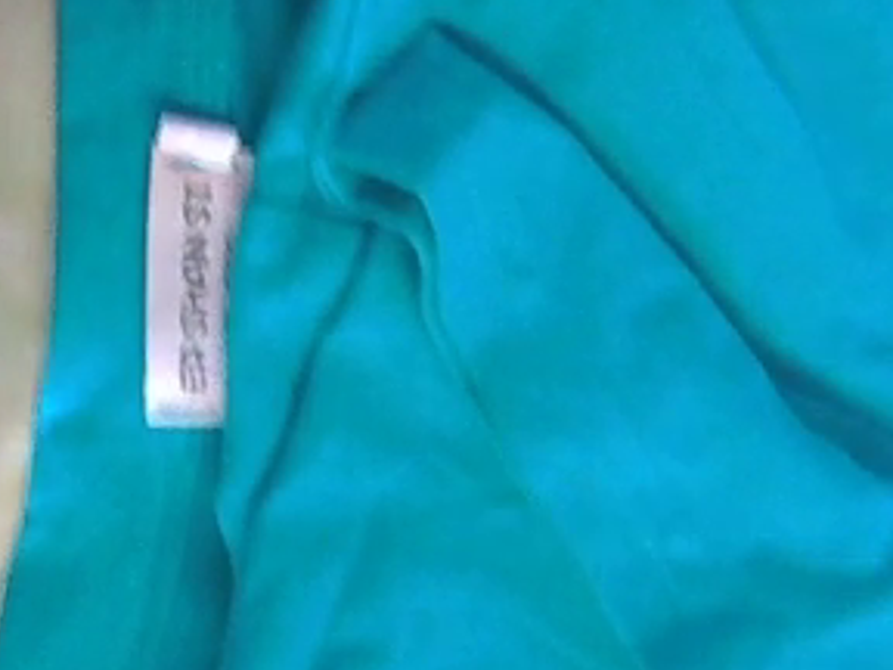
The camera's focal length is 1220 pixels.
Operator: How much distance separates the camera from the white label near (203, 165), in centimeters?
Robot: 17.0 centimeters.
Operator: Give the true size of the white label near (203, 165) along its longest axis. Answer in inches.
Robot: 1.7 inches.
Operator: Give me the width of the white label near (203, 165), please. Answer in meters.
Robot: 0.011 meters.
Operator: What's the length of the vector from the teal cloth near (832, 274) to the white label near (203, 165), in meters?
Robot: 0.100 meters.
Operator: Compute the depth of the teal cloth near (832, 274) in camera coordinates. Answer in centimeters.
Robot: 20.0 centimeters.
